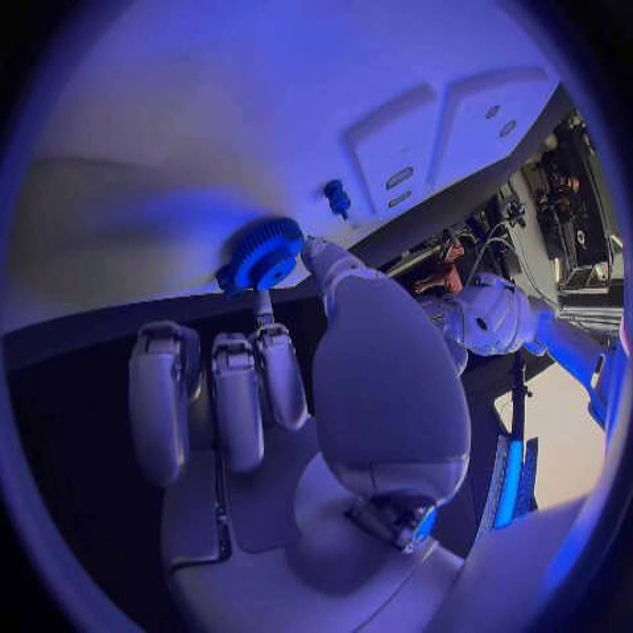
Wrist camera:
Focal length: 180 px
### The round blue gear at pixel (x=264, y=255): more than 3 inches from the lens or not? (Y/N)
Y.

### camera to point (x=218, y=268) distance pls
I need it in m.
0.132 meters.

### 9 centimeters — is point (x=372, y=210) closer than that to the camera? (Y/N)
N.

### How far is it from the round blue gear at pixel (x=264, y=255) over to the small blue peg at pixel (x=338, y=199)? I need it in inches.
2.3 inches.

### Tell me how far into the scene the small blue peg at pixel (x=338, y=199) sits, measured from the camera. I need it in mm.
106 millimeters.

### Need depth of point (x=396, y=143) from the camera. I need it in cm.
7.5 centimeters.

